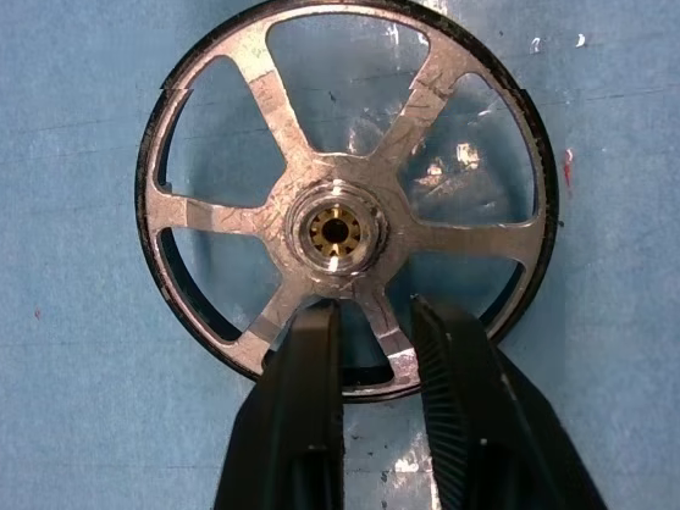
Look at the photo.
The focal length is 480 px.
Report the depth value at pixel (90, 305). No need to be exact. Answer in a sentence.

I'd say 134 mm.

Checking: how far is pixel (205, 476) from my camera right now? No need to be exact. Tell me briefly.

Somewhere near 134 mm.

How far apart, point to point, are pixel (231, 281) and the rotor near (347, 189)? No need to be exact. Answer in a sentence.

I get 49 mm.

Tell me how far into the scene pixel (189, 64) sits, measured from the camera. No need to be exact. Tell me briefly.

Approximately 92 mm.

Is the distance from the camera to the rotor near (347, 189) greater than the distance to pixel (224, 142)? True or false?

False.

